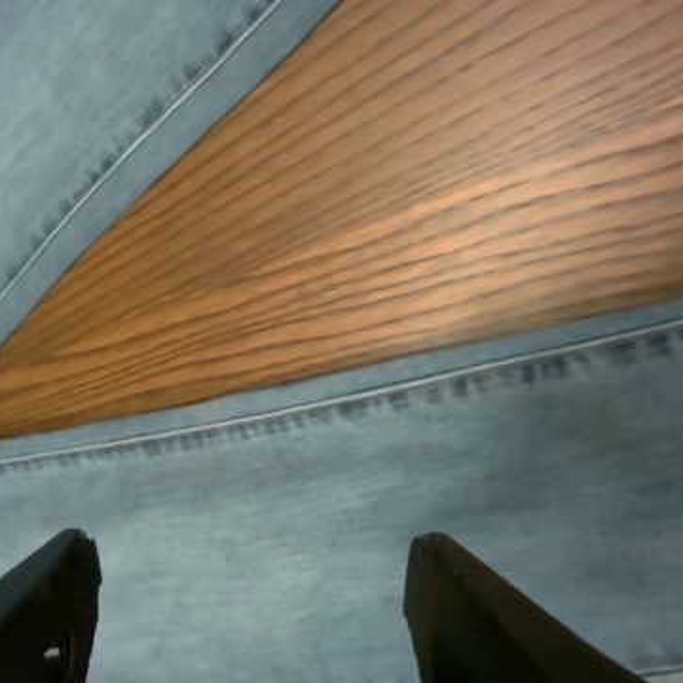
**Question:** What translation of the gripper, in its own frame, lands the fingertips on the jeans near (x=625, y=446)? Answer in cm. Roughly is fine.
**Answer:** right 14, down 7 and forward 13

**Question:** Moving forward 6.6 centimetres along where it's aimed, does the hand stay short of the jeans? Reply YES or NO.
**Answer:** YES

